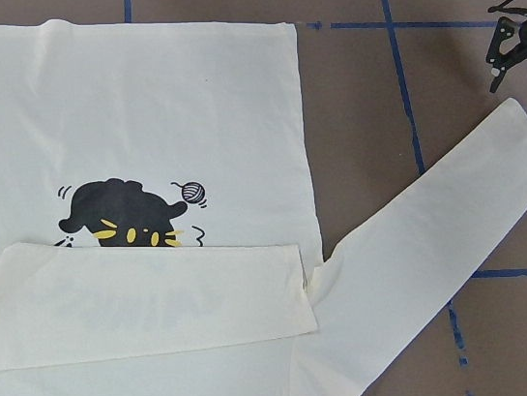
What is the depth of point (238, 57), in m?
0.983
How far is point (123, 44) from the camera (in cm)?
97.5
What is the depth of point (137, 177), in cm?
88.6
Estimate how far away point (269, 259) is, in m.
0.852
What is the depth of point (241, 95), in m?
0.960
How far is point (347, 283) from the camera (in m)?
0.839
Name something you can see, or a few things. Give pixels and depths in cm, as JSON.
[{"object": "cream long-sleeve cat shirt", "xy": [160, 317], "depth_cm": 81.2}]
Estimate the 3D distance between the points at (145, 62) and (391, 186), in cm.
38.8
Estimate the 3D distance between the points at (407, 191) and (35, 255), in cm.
49.7
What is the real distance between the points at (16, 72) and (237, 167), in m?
0.344
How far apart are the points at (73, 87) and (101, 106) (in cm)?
5.1
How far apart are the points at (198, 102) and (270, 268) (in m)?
0.262
